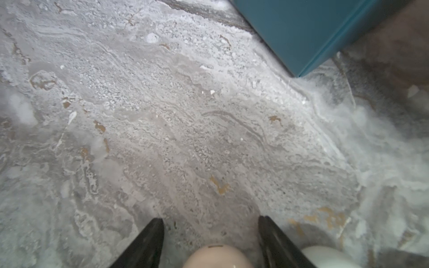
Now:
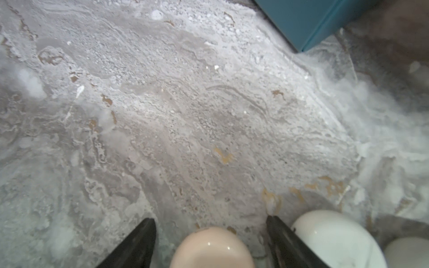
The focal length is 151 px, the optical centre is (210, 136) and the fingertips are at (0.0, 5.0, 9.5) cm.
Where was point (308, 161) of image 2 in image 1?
[307, 191]
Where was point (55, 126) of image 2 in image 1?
[45, 155]
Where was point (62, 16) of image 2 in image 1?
[56, 39]
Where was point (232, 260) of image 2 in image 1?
out of view
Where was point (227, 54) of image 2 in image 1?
[223, 78]
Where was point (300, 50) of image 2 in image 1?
[297, 75]
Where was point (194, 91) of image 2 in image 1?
[190, 117]
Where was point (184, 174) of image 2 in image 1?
[178, 205]
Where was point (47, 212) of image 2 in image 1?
[34, 248]
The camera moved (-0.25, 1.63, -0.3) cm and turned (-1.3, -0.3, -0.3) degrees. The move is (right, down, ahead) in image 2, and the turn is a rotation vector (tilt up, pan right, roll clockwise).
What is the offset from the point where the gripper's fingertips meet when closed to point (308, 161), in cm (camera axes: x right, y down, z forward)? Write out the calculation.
Same point in image 1: (307, 191)
Lens distortion: small
Without the rotation = (307, 191) rotated by (1.3, 0.3, 0.3) degrees = (307, 188)
Parallax in y = 188 − 161 = 27 px
Pixels from centre = 188 − 136 = 52 px
Depth = (focal length × move down − pixels from centre × move ahead) / parallax = (151 × 1.63 − 52 × (-0.3)) / 27 = (246.13 − (-15.6)) / 27 = 261.73 / 27 = 9.7 cm
Right of the camera = (x − centre x) × depth / focal length = (308 − 210) × 9.7 / 151 = 6.3 cm
Down from the camera = (y − centre y) × depth / focal length = (161 − 136) × 9.7 / 151 = 1.6 cm
Offset = (right, down, depth) − fingertips = (6.3, 1.6, 9.7) − (0.0, 5.0, 9.5) = (6.3, -3.4, 0.2) cm
Is that point where the fingertips would close? no
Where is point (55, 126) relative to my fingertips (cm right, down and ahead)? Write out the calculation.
Same point in image 1: (45, 155)
Lens distortion: small, but non-square pixels can throw off triangulation
Depth by eye ≈ 11.1 cm
Right of the camera = (x − centre x) × depth / focal length = (55 − 210) × 11.1 / 151 = -11.4 cm
Down from the camera = (y − centre y) × depth / focal length = (126 − 136) × 11.1 / 151 = -0.7 cm
Offset = (right, down, depth) − fingertips = (-11.4, -0.7, 11.1) − (0.0, 5.0, 9.5) = (-11.4, -5.7, 1.6) cm
Is that point where the fingertips would close? no
